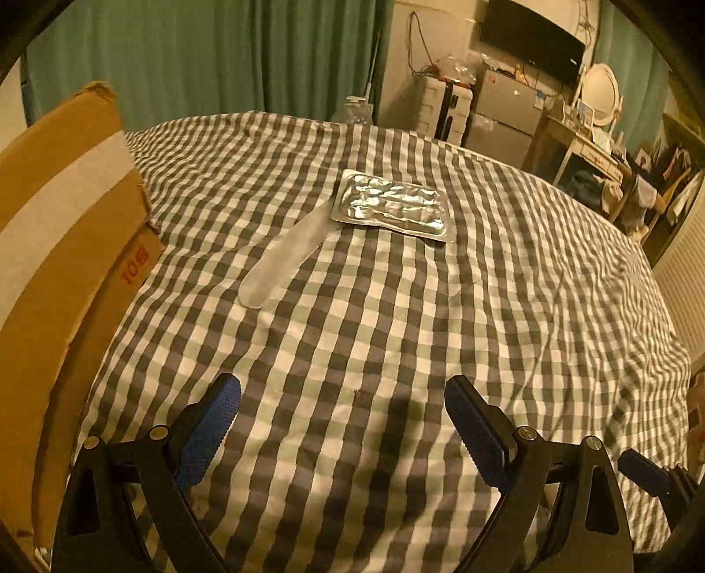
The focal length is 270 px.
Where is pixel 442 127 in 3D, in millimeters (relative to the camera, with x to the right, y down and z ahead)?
(536, -938, 1167)

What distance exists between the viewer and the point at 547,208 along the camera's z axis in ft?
0.774

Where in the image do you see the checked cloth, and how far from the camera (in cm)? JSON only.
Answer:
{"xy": [397, 318], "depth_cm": 16.0}

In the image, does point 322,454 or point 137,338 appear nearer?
point 322,454

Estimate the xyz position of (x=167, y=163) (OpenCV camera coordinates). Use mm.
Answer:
(-212, -168, 247)

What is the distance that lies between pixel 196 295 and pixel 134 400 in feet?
0.260

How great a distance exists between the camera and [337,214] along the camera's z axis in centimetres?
20.1

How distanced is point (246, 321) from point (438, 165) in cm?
25.5

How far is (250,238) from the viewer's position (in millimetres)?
189

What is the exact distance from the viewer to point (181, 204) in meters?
0.205

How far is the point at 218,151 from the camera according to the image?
0.841 feet

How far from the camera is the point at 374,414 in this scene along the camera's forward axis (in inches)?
5.03

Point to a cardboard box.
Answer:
[66, 247]

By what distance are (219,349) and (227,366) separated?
0.45 inches

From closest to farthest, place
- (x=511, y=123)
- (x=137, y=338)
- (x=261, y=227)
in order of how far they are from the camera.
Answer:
(x=137, y=338) < (x=261, y=227) < (x=511, y=123)

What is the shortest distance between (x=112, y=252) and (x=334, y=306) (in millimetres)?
145

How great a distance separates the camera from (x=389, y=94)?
1.370 metres

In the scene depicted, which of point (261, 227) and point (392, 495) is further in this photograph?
point (261, 227)

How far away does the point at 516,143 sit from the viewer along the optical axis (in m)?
1.124

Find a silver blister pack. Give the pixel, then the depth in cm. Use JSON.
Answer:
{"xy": [394, 205], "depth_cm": 20.3}
